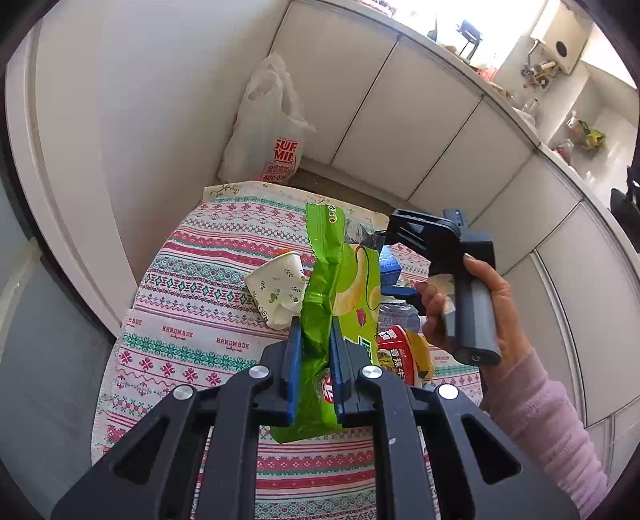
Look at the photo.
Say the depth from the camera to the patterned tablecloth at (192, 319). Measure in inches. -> 10.7 in.
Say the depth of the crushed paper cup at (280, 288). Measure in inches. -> 12.1 in.
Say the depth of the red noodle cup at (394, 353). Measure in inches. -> 10.6 in.
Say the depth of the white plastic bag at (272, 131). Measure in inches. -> 27.0 in.
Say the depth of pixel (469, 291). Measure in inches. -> 7.9 in.
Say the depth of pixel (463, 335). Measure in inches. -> 6.6 in.
